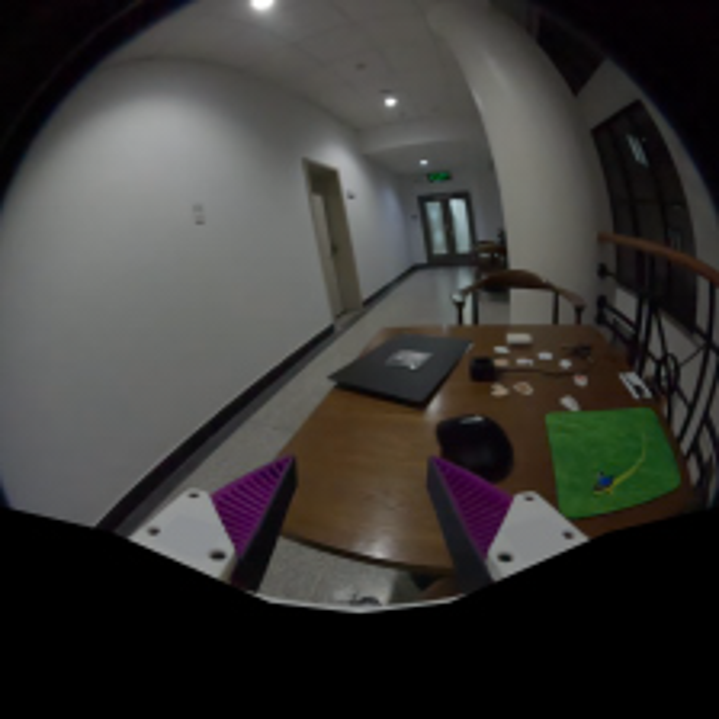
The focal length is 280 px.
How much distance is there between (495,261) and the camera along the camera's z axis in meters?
3.93

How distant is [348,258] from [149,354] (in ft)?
9.92

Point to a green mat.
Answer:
[601,463]

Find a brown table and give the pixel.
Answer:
[361,450]

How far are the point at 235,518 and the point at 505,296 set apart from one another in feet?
15.22

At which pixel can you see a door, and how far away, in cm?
(329,242), 364.4 cm

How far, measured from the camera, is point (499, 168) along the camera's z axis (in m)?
1.34

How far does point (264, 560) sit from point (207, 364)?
191.1 cm

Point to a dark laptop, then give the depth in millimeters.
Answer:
[402,373], 583 millimeters

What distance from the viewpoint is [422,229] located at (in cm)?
650.6

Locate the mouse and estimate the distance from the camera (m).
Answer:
[476, 441], 0.310 m

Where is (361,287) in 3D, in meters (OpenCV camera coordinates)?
(0.016, -1.043, 4.034)

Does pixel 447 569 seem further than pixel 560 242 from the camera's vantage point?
No

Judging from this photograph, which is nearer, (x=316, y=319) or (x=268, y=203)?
(x=268, y=203)

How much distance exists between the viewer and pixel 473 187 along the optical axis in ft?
17.93

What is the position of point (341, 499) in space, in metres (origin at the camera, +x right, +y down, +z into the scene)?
(-0.023, 0.178, 0.325)

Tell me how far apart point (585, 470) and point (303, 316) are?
8.981ft

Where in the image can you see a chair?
[508, 296]

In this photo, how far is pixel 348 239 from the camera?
3616mm

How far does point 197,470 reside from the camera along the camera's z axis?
1457mm

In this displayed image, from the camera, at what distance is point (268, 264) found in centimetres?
221.7

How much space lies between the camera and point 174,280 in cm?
140.4
